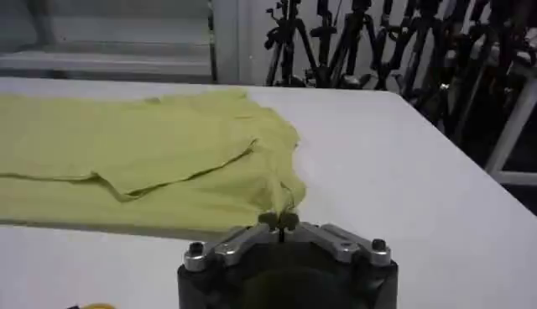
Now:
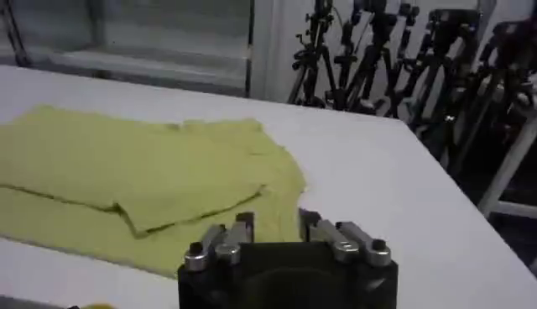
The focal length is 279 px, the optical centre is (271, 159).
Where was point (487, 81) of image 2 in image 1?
[481, 43]
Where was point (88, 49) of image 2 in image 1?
[33, 49]
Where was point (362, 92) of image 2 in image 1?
[346, 68]
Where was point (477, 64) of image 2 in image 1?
[468, 24]
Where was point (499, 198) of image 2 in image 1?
[502, 168]
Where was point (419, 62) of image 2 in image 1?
[404, 29]
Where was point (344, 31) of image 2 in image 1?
[319, 1]
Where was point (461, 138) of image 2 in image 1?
[455, 108]
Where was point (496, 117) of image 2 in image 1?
[494, 81]
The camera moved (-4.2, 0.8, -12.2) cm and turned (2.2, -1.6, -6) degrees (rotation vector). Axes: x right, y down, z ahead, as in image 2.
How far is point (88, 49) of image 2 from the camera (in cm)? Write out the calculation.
Match in image 1: (33, 49)
Lens distortion: small
Corrected for the turn = (33, 49) rotated by (-2.2, 1.6, 6) degrees = (61, 41)
Shift in x = 61 - 88 = -27 px
Pixels from centre = 61 - 271 = -210 px
Depth = (focal length * move right - pixels from centre * move ahead) / shift = (279 * (-4.2) - (-210) * (-12.2)) / (-27) = (-1171.8 - 2562) / (-27) = -3733.8 / (-27) = 138.3 cm
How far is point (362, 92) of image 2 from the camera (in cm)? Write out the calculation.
Match in image 1: (346, 68)
Lens distortion: small
Corrected for the turn = (346, 68) rotated by (-2.2, 1.6, 6) degrees = (362, 88)
Shift in y = 88 - 92 = -4 px, too small to triangulate
Depth by eye ~ 130.3 cm
